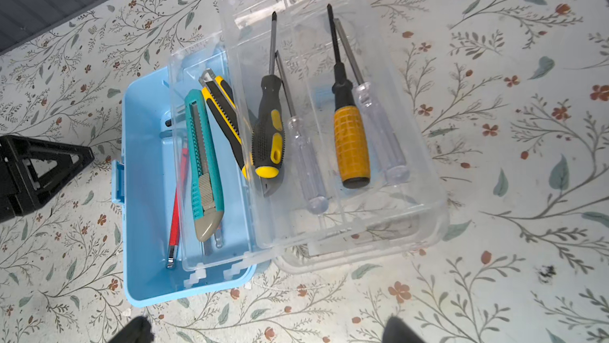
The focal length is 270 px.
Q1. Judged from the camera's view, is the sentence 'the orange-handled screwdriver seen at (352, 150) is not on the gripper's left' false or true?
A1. true

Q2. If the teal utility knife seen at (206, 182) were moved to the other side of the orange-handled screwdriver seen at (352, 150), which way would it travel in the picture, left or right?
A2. right

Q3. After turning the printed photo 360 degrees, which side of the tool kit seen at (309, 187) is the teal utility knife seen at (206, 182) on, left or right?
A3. left

